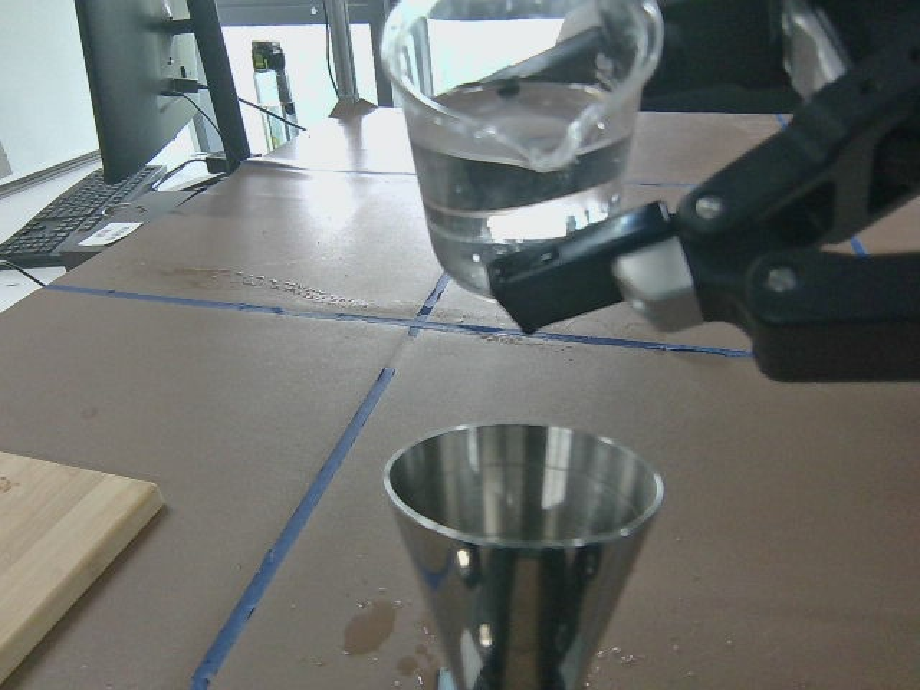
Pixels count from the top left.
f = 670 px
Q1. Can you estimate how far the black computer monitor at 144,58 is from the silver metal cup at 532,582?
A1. roughly 97.8 centimeters

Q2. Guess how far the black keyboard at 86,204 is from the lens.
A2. roughly 112.6 centimeters

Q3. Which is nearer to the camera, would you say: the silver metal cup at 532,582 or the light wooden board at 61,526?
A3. the silver metal cup

